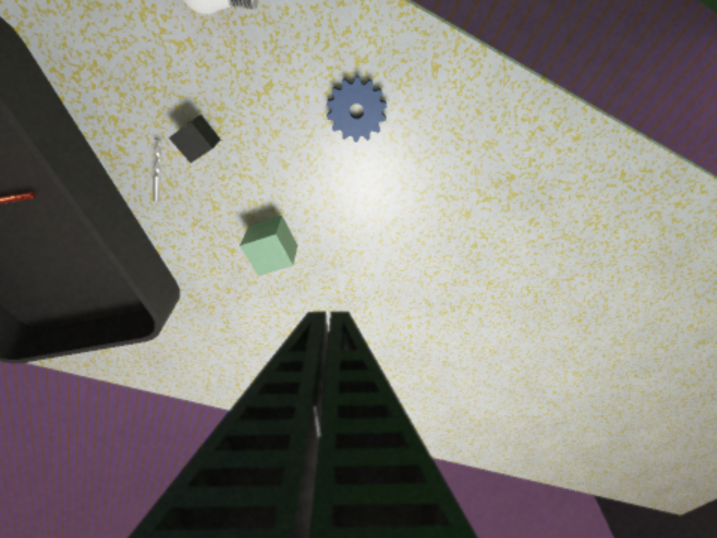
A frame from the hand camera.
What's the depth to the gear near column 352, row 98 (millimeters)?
about 306mm

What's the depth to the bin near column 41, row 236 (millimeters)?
about 385mm

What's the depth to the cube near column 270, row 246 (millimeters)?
about 353mm

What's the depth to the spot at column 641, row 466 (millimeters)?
about 673mm

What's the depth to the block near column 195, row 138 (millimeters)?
about 308mm

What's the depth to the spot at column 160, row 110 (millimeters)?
about 319mm

